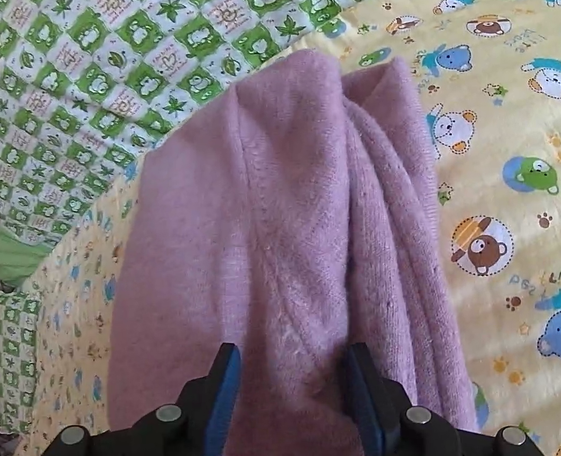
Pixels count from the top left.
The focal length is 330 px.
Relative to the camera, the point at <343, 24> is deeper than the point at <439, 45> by 3 in.
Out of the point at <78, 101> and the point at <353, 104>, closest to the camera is the point at <353, 104>.
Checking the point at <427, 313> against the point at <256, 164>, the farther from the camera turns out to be the point at <256, 164>.
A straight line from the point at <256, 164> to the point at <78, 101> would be 12 in long.
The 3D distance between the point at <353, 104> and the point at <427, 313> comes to 5 in.
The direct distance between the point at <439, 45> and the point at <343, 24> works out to 4 in.
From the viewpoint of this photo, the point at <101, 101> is 13 in away.
